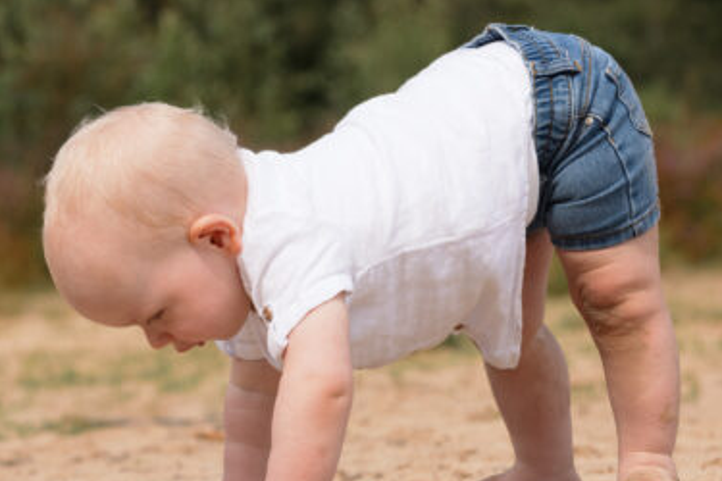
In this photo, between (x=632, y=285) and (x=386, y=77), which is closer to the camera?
(x=632, y=285)

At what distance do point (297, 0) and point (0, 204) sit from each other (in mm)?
30338

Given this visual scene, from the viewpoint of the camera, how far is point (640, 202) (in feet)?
19.1

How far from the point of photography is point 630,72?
5019cm

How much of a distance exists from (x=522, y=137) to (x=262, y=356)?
27.8 inches

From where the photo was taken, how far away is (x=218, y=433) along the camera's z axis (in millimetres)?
9933

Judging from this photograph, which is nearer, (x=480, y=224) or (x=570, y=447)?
(x=480, y=224)

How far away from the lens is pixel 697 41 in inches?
2125

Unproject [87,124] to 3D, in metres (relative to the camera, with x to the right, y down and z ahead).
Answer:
(-0.53, -0.23, 5.59)

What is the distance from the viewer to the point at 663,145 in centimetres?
2449

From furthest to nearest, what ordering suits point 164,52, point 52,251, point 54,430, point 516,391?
point 164,52 → point 54,430 → point 516,391 → point 52,251

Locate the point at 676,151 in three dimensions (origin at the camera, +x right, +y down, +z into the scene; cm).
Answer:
(263, -75, 2424)

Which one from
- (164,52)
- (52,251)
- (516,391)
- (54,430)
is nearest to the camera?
(52,251)

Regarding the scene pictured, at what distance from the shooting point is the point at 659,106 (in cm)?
3171

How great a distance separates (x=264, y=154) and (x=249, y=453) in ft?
2.38

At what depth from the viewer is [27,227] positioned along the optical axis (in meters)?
22.4

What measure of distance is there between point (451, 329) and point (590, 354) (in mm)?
7753

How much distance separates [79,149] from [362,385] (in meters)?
7.01

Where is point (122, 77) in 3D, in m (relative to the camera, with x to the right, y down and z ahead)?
(-2.68, -1.83, 32.46)

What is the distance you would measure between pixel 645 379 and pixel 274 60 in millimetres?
38146

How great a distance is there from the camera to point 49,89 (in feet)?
103

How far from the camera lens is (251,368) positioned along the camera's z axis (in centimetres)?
599

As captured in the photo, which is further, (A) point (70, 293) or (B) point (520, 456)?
(B) point (520, 456)
